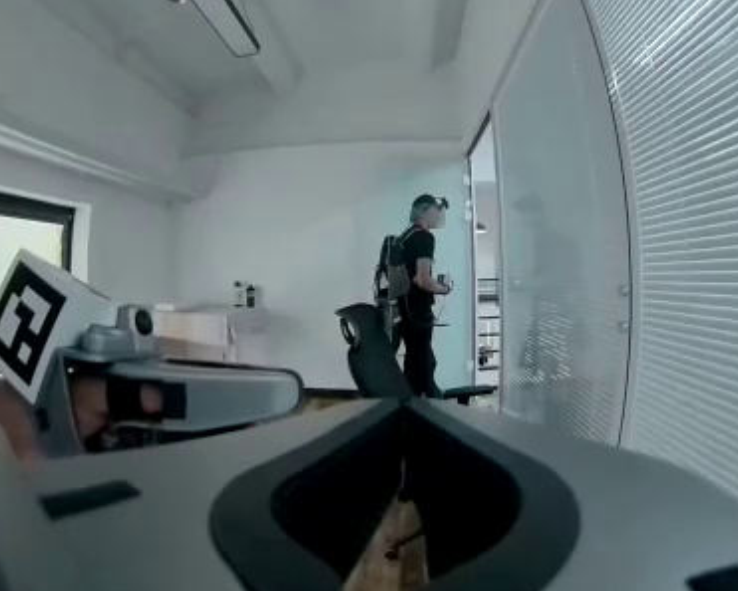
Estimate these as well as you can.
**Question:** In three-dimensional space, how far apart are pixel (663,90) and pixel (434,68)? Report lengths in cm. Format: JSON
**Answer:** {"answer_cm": 302.5}

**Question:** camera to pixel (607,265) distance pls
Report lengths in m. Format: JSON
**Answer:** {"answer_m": 0.716}

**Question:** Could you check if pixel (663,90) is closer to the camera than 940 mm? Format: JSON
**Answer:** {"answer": true}

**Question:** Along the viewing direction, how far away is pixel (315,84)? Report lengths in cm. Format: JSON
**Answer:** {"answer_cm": 283.1}

